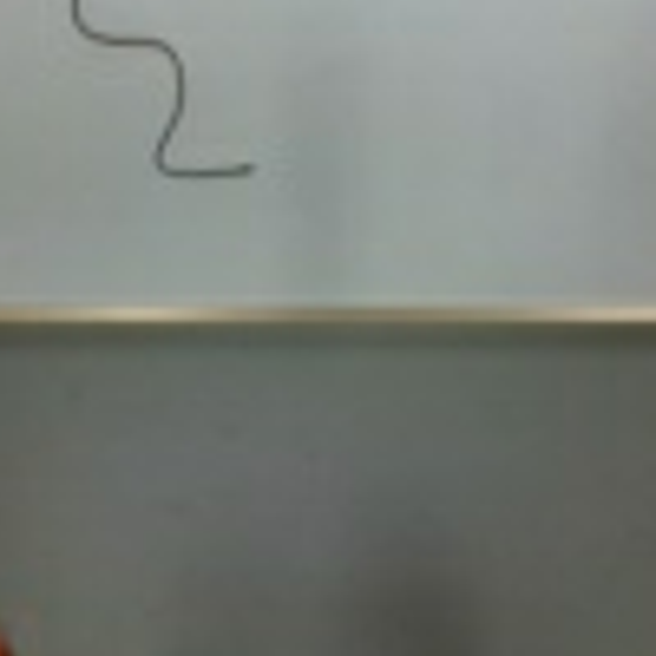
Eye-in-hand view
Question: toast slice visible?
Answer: nope

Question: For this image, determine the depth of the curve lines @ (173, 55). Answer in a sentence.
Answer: The curve lines @ (173, 55) appears at a camera distance of 29.2 cm.

